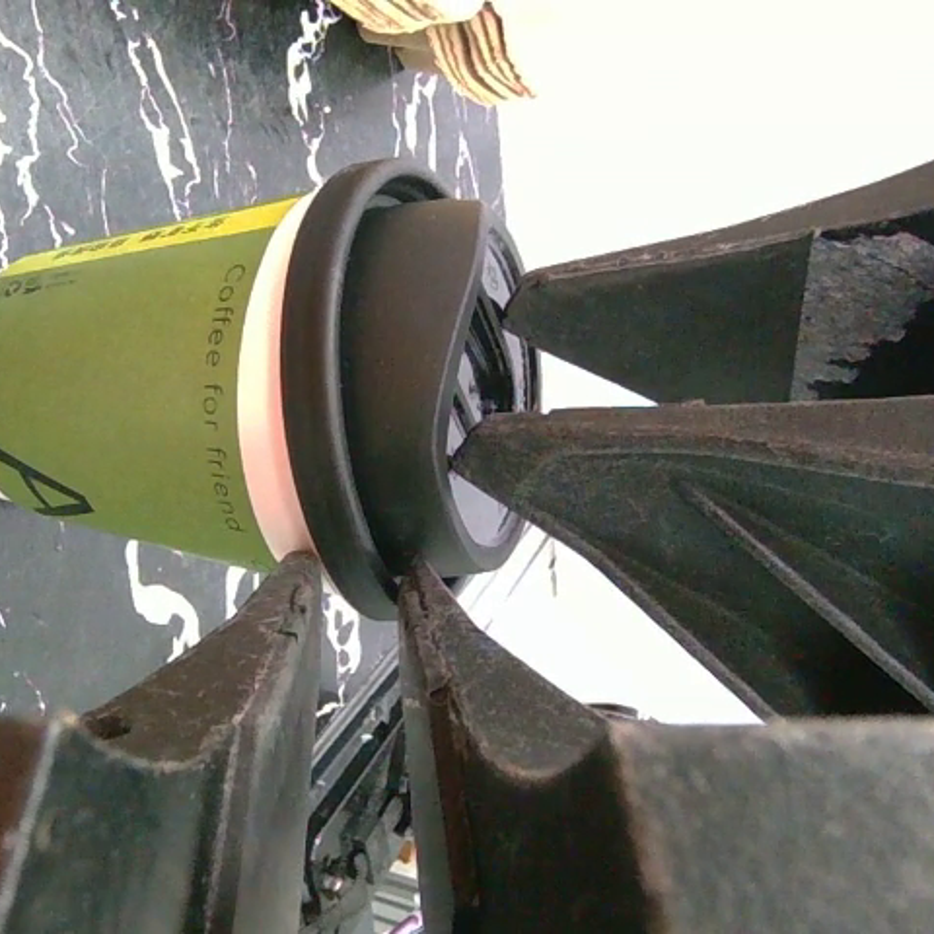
If this photo were rotated 90 degrees clockwise, would the takeout coffee at (x=123, y=409) end up nearer the bottom or top? -> top
Should someone behind the camera, looking the same way, grab the takeout coffee at (x=123, y=409) with their right or left hand to avoid reaching across their body? -> left
